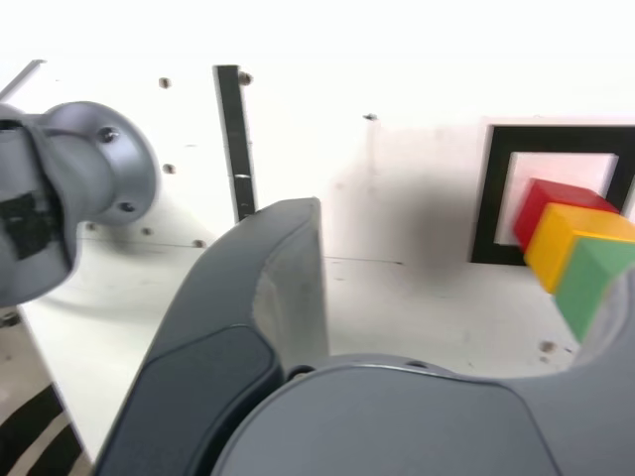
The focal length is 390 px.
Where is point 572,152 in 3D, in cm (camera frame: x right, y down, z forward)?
(17.1, -5.7, 25.4)

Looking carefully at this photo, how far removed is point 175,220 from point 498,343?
30.2 cm

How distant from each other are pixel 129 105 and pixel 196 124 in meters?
0.056

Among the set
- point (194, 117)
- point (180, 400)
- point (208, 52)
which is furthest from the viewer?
point (194, 117)

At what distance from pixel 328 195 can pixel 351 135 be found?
1.97 inches

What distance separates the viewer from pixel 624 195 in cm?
26.0

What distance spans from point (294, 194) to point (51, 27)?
0.217 metres

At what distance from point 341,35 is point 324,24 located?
0.013 metres

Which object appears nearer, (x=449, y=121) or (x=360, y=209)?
(x=449, y=121)

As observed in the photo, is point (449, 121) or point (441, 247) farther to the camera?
point (441, 247)

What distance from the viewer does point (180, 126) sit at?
0.298m

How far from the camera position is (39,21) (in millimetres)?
283

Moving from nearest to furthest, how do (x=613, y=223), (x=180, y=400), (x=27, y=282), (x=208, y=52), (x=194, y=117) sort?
(x=180, y=400), (x=613, y=223), (x=27, y=282), (x=208, y=52), (x=194, y=117)

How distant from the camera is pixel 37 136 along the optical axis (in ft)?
0.774

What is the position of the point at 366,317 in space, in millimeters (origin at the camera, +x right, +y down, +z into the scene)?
(47, 71, 348)

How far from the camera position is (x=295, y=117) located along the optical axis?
0.279m

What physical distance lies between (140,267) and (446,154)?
293 millimetres

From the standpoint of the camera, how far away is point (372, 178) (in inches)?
11.34

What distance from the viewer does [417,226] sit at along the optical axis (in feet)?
0.981

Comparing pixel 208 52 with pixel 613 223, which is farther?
pixel 208 52

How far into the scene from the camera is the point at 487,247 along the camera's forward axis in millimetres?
296

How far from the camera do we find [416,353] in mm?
356

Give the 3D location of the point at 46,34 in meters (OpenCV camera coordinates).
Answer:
(-0.200, -0.152, 0.286)
